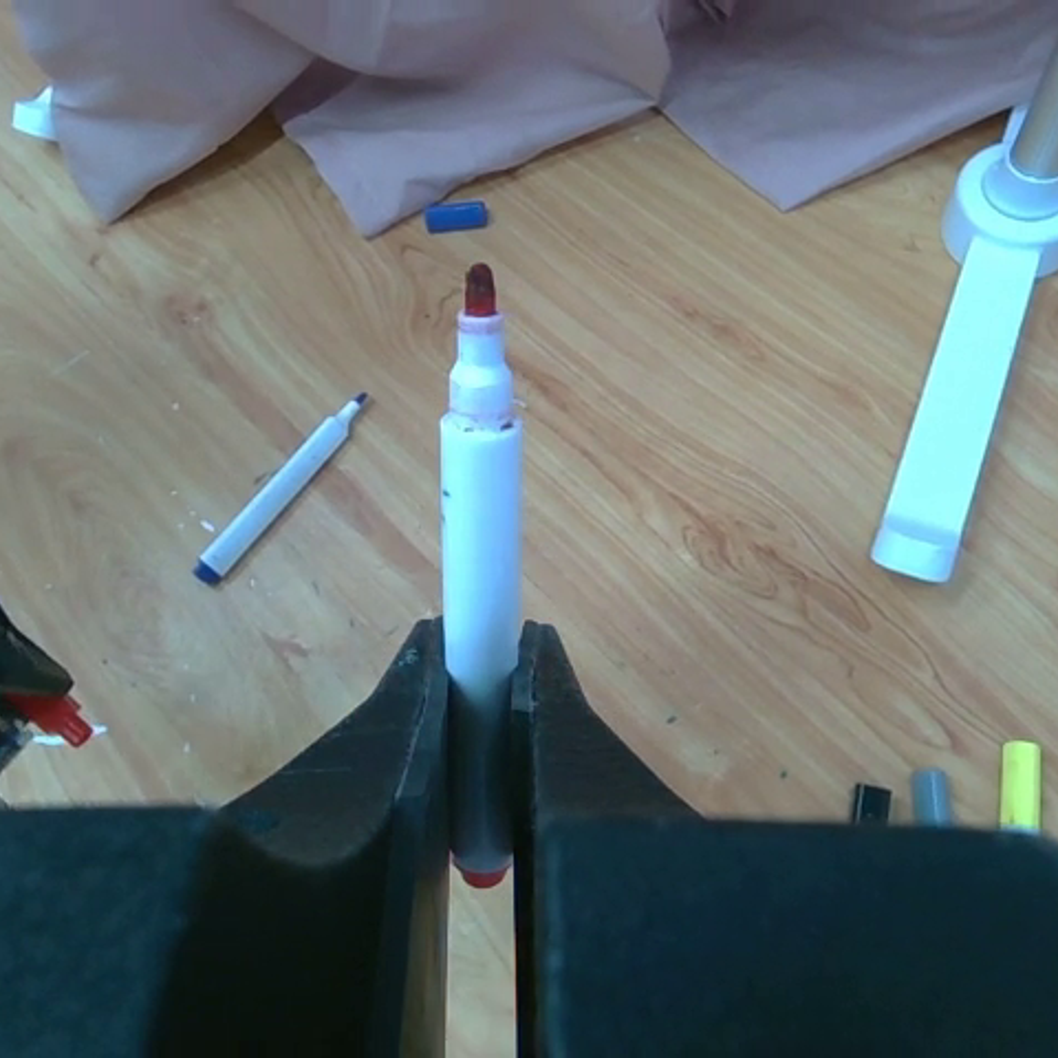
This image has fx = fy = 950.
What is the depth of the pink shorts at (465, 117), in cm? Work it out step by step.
True size ≈ 45.0 cm
Edge pixels: (58, 117), (986, 117)
Apparent size = 986 - 58 = 928 px
Distance = focal length · true size / apparent size = 950 · 45.0 / 928 = 46.1 cm
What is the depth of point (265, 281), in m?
0.49
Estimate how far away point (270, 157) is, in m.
0.52
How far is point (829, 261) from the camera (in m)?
0.44
